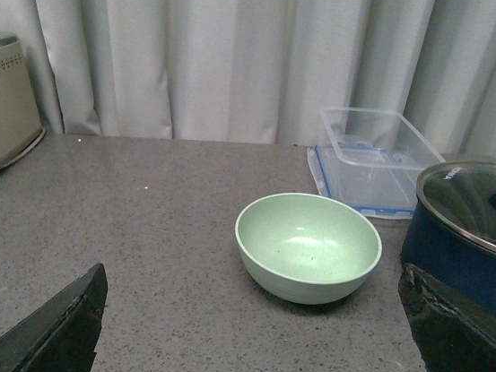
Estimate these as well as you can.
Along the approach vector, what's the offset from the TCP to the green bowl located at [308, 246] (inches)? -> 9.3 in ahead.
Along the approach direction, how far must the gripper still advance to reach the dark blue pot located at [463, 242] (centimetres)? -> Estimated 15.6 cm.
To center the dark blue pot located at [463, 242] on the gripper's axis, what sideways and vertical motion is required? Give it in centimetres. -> You'd move 19.4 cm to the right and 11.1 cm down.
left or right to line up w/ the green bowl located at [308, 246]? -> Right, judging by the image.
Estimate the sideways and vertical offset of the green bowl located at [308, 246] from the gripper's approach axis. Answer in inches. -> The in-plane displacement from the gripper axis to the green bowl located at [308, 246] amounts to 3.7 in to the right and 7.1 in down.
